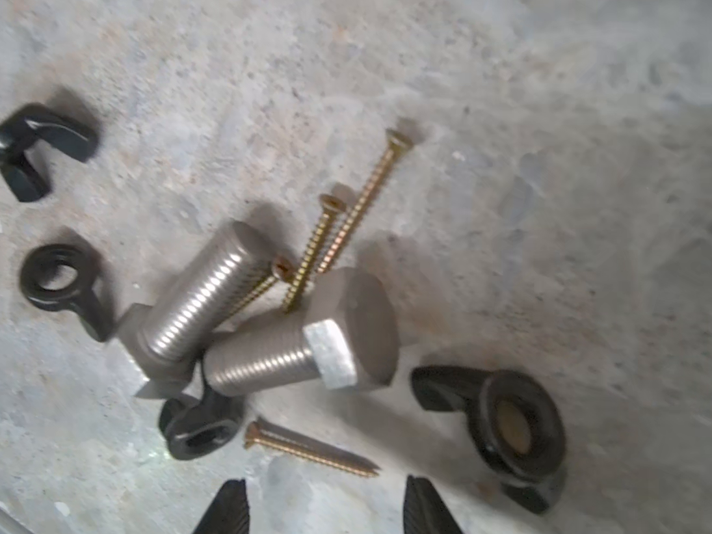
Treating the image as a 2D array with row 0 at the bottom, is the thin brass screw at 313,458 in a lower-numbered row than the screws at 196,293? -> yes
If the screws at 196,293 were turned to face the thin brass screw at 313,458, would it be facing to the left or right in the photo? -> right
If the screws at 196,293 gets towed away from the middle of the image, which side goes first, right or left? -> left
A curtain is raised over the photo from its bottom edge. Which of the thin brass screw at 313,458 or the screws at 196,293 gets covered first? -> the thin brass screw
